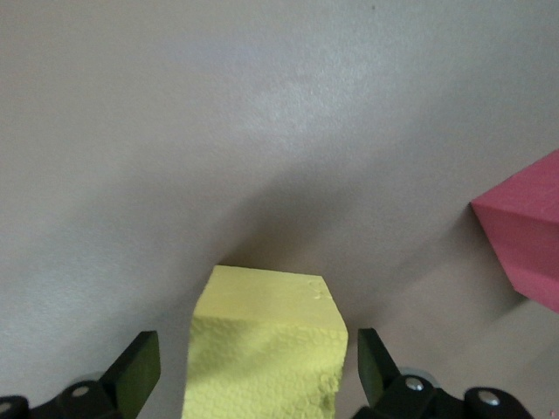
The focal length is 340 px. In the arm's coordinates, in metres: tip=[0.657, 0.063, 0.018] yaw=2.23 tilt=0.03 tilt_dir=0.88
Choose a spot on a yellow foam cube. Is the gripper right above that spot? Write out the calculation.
Yellow foam cube: at (266, 353)
Going straight down, the gripper lands at: (259, 333)
Offset right in the image ≈ 0.005 m
Offset up in the image ≈ 0.014 m, after correcting for the viewing angle (in raw pixels, the point is below the landing spot)
Image right, in the arm's axes = (cos(yaw), sin(yaw)) = (cos(2.23), sin(2.23)) = (-0.612, 0.790)
Image up, in the arm's axes = (-sin(yaw), cos(yaw)) = (-0.790, -0.612)
Move = offset right * image right + offset up * image up = 0.005 * (-0.612, 0.790) + 0.014 * (-0.790, -0.612) = (-0.014, -0.005) m
New position = tip + move = (0.657, 0.063) + (-0.014, -0.005) = (0.643, 0.058) m
Distance to move = sqrt((-0.014)^2 + (-0.005)^2) = 0.015 m
Lined up (within 0.02 m)? 0.015 < 0.02, so yes
